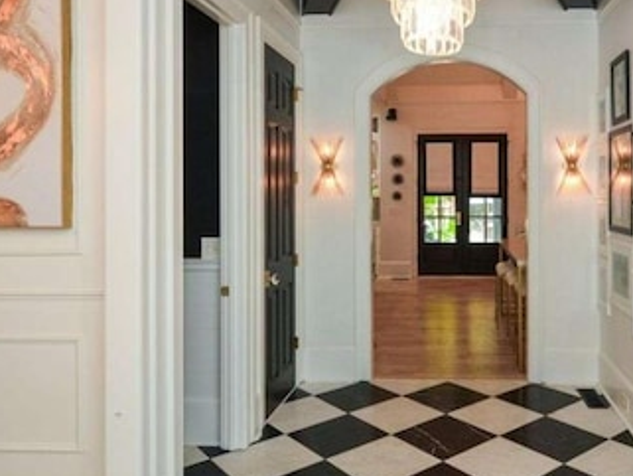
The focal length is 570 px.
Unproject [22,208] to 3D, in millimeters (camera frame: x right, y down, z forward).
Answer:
(-1121, -133, 2511)

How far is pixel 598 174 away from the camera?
3711 mm

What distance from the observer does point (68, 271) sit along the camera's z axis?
2525mm

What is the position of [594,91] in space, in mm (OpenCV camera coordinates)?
(2007, -1051, 3733)

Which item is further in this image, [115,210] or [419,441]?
[419,441]

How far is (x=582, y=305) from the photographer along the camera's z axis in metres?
3.88

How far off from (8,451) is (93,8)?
1.80 meters

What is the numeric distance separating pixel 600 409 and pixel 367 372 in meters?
1.68

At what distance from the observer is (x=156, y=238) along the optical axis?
93.9 inches

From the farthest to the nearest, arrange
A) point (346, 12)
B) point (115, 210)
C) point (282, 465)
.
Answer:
point (346, 12), point (282, 465), point (115, 210)

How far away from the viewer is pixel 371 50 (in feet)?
13.6

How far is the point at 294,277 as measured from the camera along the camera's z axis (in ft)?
14.2

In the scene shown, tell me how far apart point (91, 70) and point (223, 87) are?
90 centimetres

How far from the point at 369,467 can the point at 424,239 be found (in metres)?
7.02

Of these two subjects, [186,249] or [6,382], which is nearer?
[6,382]

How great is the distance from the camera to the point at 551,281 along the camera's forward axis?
393cm

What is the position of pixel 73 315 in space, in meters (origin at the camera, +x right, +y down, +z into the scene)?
(-0.93, 0.29, 2.54)

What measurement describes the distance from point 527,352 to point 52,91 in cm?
345

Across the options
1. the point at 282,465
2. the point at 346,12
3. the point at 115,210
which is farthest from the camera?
the point at 346,12

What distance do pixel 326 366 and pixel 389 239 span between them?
5.59 metres

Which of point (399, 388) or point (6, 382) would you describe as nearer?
point (6, 382)

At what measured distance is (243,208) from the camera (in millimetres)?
3291

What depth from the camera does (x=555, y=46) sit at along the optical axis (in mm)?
3790
